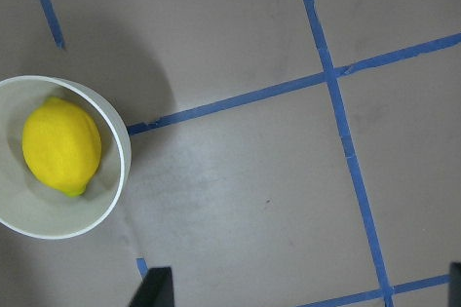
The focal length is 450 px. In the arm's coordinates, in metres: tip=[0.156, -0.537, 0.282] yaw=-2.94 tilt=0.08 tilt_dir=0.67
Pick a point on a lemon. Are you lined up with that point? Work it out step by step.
Lemon: at (61, 143)
Where the gripper would land: (309, 127)
Error right in the picture: about -0.219 m
Error up in the picture: about -0.003 m
Picture right, in the arm's axes = (cos(yaw), sin(yaw)) = (cos(-2.94), sin(-2.94)) = (-0.980, -0.200)
Picture up, in the arm's axes = (-sin(yaw), cos(yaw)) = (0.200, -0.980)
Move = error right * picture right + error up * picture up = -0.219 * (-0.980, -0.200) + (-0.003) * (0.200, -0.980) = (0.214, 0.047) m
Goal = tip + move = (0.156, -0.537) + (0.214, 0.047) = (0.370, -0.490) m
Distance to move = sqrt(0.214^2 + 0.047^2) = 0.219 m
Lined up (within 0.02 m)? 0.219 >= 0.02, so no
